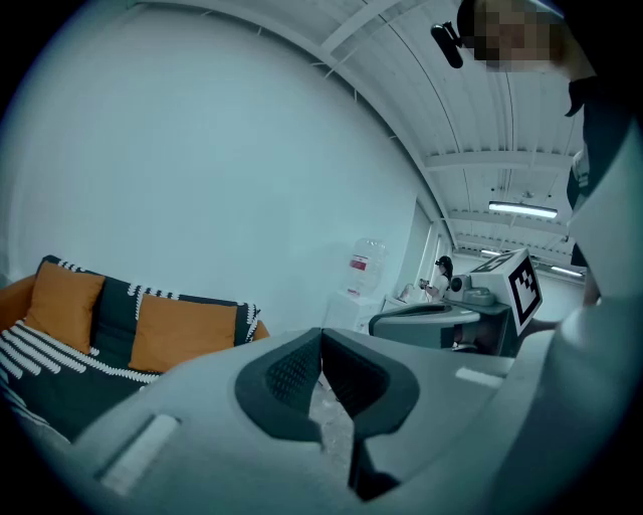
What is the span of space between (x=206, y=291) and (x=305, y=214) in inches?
31.68

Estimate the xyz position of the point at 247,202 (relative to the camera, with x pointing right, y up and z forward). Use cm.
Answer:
(-43.3, 30.8, 81.4)

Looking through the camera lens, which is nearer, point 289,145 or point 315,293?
point 289,145

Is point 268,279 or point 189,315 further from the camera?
point 268,279

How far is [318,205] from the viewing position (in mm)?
1113

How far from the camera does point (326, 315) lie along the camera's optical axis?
4.262 ft

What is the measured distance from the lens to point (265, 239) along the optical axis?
90.9 centimetres

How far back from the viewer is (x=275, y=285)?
3.236ft

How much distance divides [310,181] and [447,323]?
1132mm

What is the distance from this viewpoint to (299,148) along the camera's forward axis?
3.115 feet

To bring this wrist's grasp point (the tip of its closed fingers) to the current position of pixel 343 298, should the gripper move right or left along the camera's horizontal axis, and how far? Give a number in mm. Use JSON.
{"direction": "right", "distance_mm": 177}

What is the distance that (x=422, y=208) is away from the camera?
2966mm

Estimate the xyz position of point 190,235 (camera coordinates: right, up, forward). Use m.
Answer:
(-0.690, 0.101, 0.651)

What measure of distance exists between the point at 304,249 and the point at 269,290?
37.3 cm

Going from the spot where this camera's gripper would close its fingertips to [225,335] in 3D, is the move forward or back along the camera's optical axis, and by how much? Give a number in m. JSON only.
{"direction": "forward", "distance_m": 0.546}

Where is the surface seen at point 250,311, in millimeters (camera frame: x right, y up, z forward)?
(-456, -363, 894)

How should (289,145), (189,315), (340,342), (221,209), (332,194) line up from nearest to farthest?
(340,342)
(189,315)
(221,209)
(289,145)
(332,194)

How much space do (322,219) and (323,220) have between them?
0.013 m

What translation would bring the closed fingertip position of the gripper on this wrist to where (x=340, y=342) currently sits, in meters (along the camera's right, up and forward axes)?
(0.003, 0.001, -0.027)

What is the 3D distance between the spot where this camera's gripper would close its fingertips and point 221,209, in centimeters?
89.2

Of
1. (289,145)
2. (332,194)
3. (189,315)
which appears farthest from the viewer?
(332,194)

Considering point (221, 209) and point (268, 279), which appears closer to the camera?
point (221, 209)

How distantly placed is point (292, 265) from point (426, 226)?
11.763 feet

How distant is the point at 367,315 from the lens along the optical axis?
1165 mm

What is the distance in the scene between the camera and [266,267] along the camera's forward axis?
93.6cm

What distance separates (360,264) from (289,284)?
583mm

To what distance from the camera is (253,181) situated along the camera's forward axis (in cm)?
80.9
